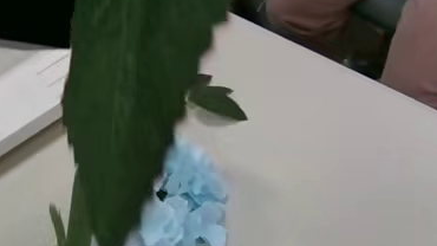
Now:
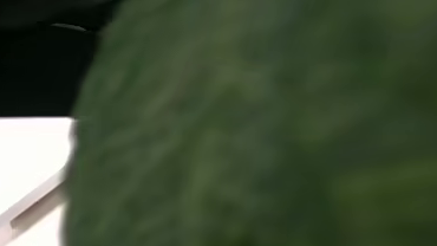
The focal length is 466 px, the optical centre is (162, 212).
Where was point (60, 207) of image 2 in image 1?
[8, 174]
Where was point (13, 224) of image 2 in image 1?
out of view
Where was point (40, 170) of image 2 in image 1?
out of view
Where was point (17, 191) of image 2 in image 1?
out of view
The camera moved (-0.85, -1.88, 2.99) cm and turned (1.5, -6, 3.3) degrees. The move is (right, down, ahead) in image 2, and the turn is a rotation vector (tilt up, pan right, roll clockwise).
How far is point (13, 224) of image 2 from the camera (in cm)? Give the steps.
In image 1: out of view, so can't triangulate
Depth ≈ 68.5 cm
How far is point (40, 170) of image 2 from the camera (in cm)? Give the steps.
In image 1: out of view, so can't triangulate
Depth ≈ 72.8 cm
